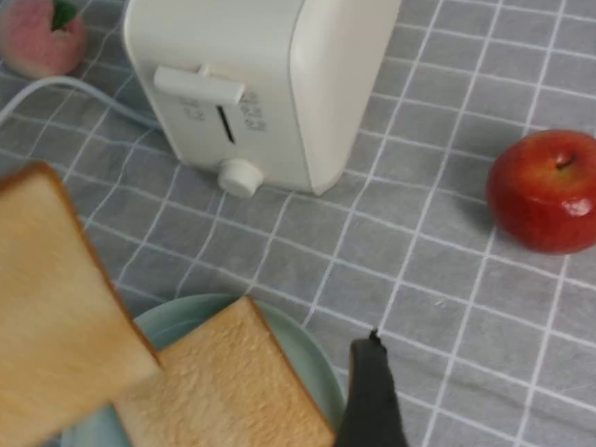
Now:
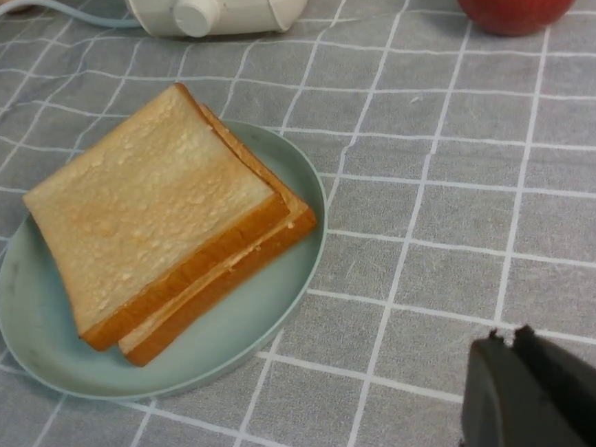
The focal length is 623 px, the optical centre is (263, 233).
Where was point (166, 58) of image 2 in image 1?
[206, 191]
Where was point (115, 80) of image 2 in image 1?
[156, 202]
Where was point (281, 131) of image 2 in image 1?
[312, 309]
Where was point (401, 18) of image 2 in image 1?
[433, 197]
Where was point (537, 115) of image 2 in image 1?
[545, 354]
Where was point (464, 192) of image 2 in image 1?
[469, 430]
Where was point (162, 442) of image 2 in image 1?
out of view
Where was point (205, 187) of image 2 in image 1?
[245, 415]
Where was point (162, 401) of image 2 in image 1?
out of view
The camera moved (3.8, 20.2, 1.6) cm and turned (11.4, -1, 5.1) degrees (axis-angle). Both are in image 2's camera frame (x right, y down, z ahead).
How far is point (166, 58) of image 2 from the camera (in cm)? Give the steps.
In image 1: (206, 191)
Lens distortion: small
With the camera's turn undone = (206, 191) rotated by (-11.4, 1, -5.1) degrees = (219, 320)
Shift in y = 320 - 58 = 262 px
Pixels from centre = 320 - 233 = 87 px
Depth = (focal length · move down - pixels from centre · move ahead) / shift = (623 · 20.2 - 87 · 1.6) / 262 = (12584.6 - 139.2) / 262 = 12445.4 / 262 = 47.5 cm
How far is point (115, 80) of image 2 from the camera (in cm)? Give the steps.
In image 1: (156, 202)
Lens distortion: small
With the camera's turn undone = (156, 202) rotated by (-11.4, 1, -5.1) degrees = (169, 336)
Shift in y = 336 - 80 = 256 px
Pixels from centre = 336 - 233 = 103 px
Depth = (focal length · move down - pixels from centre · move ahead) / shift = (623 · 20.2 - 103 · 1.6) / 256 = (12584.6 - 164.8) / 256 = 12419.8 / 256 = 48.5 cm
